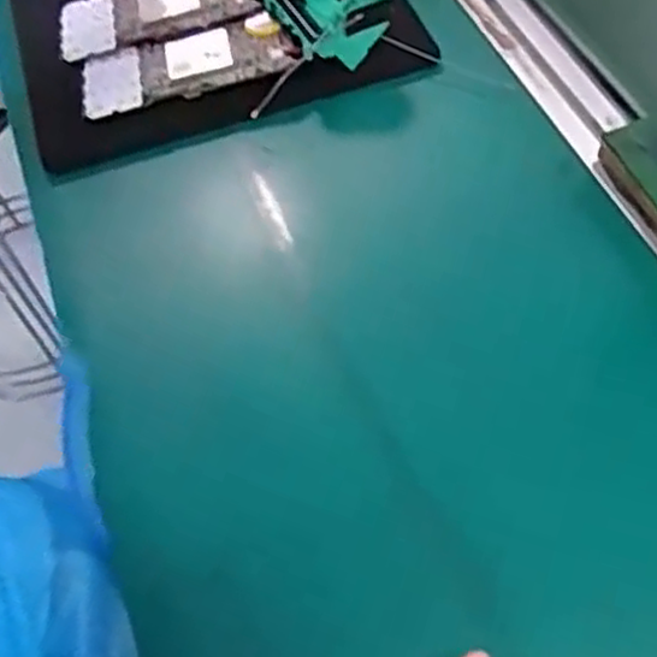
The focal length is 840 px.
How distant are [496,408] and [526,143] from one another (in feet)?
0.558

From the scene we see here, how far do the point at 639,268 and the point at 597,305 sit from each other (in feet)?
0.098

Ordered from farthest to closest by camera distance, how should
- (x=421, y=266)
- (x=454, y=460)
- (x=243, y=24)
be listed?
(x=243, y=24) → (x=421, y=266) → (x=454, y=460)

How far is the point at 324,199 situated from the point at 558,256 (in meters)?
0.146

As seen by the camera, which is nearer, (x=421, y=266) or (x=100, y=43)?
(x=421, y=266)

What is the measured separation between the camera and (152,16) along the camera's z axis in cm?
57.7

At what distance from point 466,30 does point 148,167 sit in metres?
0.228

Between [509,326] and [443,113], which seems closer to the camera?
[509,326]

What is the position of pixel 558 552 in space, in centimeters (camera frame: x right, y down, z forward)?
(10.7, 10.3, 37.8)

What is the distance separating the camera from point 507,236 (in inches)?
18.89

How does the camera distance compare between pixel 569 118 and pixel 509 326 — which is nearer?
pixel 509 326

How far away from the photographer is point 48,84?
56.0 centimetres

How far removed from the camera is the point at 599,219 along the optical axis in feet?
1.502

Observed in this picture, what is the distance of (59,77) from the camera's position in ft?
1.852

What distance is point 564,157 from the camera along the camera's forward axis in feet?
1.586

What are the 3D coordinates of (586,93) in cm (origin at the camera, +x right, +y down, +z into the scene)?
(16.2, -14.7, 50.6)

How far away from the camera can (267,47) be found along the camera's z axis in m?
0.531

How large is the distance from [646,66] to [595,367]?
22.1 centimetres

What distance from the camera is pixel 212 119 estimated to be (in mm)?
527

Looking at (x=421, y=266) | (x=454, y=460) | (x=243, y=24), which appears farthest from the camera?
(x=243, y=24)

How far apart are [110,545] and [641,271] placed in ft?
0.977

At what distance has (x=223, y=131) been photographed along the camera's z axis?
522 mm

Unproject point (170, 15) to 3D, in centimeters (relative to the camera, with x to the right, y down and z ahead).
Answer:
(-10.3, -20.9, 57.3)
